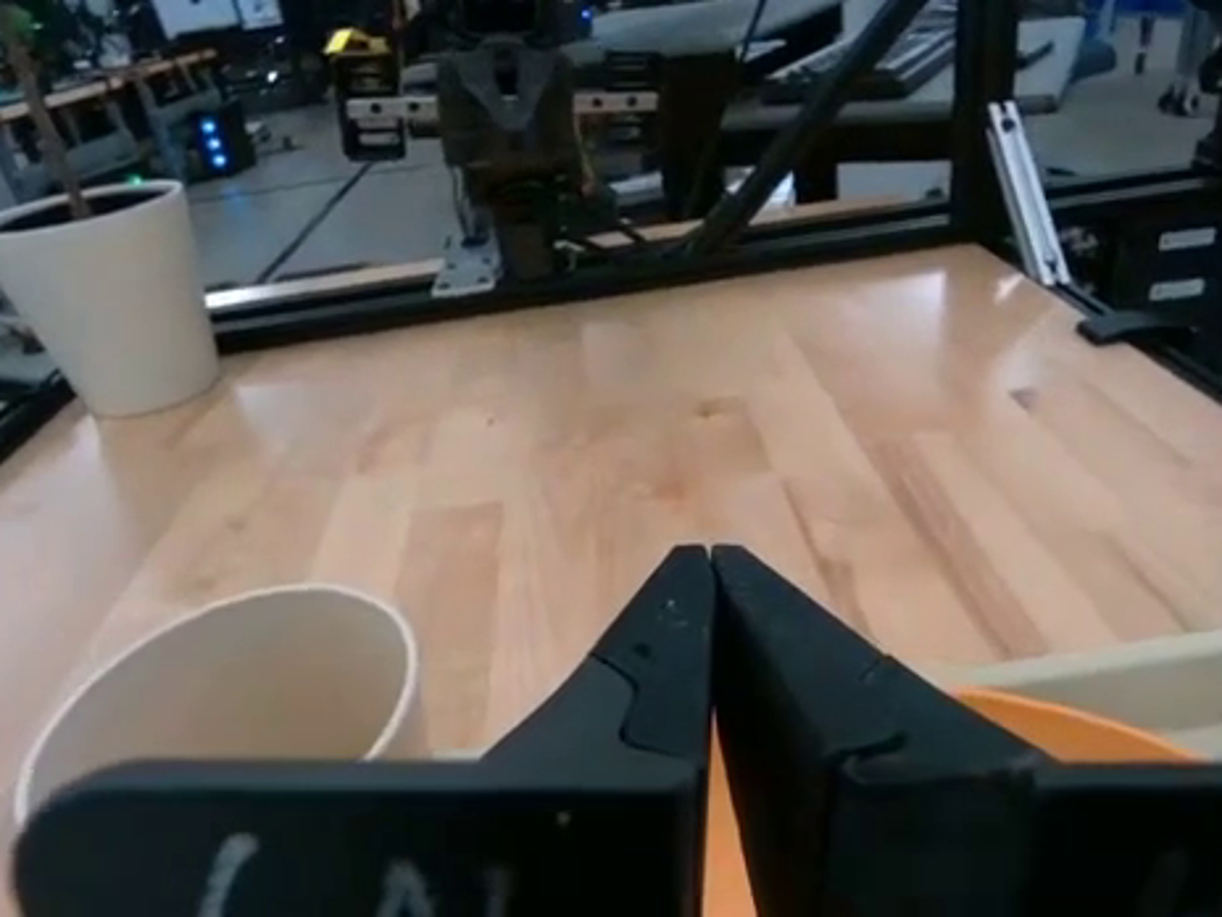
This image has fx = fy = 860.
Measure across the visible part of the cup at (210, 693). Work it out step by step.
Actual size ≈ 8.2 cm
Edges: (46, 725), (418, 653)
Apparent size = sqrt((418 - 46)^2 + (725 - 653)^2) = 379 px
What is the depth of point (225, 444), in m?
0.557
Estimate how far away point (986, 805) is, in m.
0.040
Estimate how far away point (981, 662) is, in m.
0.310
